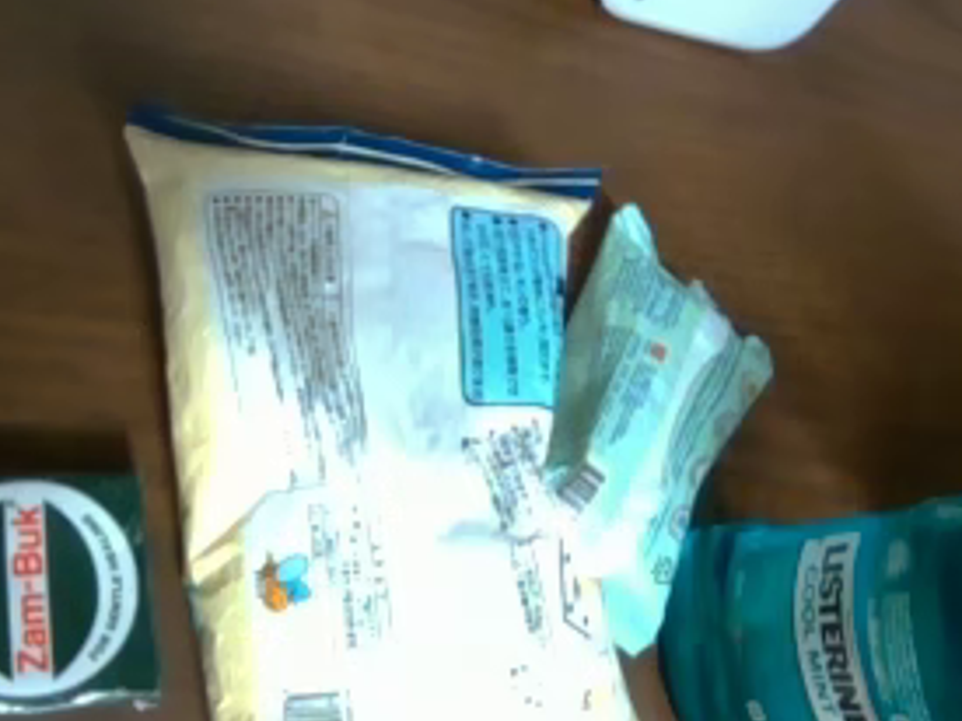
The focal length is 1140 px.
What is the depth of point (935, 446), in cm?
43.9
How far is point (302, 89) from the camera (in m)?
0.369
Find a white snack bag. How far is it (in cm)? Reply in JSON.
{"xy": [400, 624], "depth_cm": 30.7}
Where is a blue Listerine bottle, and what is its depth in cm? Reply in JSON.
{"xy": [900, 635], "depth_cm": 28.9}
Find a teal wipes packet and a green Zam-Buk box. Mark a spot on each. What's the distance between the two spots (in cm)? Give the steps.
Teal wipes packet: at (666, 372), depth ≈ 36.1 cm
Green Zam-Buk box: at (29, 547), depth ≈ 29.3 cm
Gap in the image plane ≈ 18.6 cm
Depth gap = 36.1 - 29.3 = 6.8 cm
Total distance = sqrt(gap in the image plane^2 + depth gap^2) = sqrt(18.6^2 + 6.8^2) = 19.8 cm
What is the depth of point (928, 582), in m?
0.285
